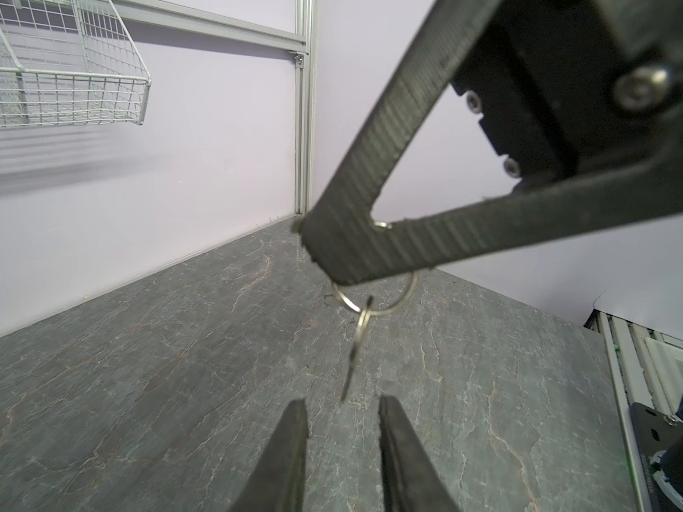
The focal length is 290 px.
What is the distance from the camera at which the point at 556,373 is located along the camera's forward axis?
419 millimetres

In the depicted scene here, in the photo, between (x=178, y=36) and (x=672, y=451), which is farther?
(x=178, y=36)

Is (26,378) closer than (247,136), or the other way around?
(26,378)

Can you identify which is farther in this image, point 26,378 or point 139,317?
point 139,317

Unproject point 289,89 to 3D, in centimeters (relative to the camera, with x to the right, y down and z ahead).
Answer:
(-12.9, -38.7, 71.0)

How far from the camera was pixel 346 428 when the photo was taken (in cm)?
32.5

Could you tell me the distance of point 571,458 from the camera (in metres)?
0.32

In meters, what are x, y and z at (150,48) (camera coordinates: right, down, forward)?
(-0.304, -0.308, 0.450)

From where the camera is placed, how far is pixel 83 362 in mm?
362

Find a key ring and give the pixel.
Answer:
(401,300)

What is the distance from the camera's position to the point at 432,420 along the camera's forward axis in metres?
0.34

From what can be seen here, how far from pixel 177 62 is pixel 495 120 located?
0.59 m

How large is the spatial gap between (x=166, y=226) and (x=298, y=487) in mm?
595

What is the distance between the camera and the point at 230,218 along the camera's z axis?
0.68m

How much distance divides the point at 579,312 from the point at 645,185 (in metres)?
0.69

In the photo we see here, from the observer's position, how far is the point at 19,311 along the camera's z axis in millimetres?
410

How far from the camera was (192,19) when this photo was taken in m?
0.46

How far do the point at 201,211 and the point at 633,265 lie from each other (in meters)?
0.82
